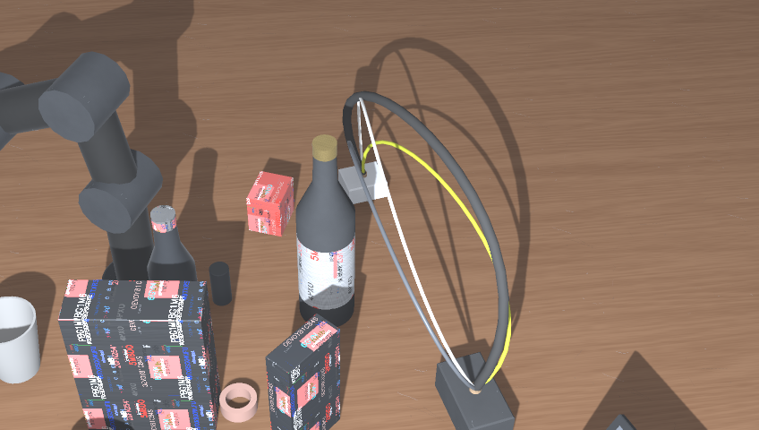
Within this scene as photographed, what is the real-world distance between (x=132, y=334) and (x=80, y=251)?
1.280ft

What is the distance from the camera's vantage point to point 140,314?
1221 millimetres

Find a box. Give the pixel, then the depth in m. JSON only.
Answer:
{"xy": [141, 354], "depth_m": 1.258}

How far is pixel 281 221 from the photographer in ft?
5.23

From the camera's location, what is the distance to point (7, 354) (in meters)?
1.36

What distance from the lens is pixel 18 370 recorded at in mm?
1390

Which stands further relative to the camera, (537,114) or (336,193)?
(537,114)

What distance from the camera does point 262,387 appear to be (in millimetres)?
1416

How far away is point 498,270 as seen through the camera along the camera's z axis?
1258mm

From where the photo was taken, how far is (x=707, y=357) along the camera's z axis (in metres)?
1.47

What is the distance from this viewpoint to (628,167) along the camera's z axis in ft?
5.71

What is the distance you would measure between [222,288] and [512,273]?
1.359ft

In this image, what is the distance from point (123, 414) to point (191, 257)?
0.684 ft

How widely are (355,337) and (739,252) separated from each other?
591mm

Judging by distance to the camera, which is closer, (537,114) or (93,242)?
(93,242)

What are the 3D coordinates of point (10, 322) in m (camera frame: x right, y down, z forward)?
(-0.479, 0.139, 1.415)

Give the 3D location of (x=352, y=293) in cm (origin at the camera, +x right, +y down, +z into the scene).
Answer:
(-3.7, 10.6, 147.4)
